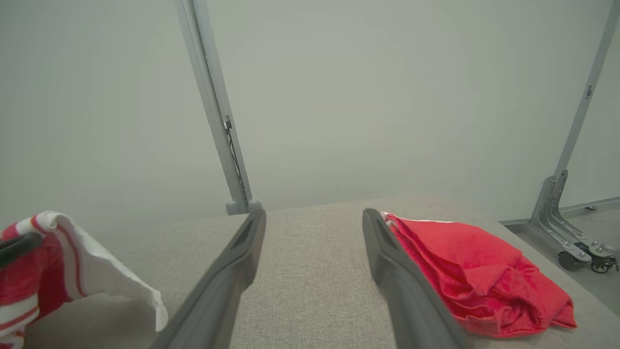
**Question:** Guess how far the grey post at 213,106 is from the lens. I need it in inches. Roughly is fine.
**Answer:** About 26in.

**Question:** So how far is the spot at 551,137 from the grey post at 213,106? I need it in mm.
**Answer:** About 1001mm.

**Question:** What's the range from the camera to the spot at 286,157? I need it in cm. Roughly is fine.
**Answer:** About 71cm.

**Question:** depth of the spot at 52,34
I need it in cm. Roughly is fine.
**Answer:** About 56cm.

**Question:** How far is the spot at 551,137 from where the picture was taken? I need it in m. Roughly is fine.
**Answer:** About 0.69m.

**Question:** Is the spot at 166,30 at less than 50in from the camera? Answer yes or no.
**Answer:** Yes.

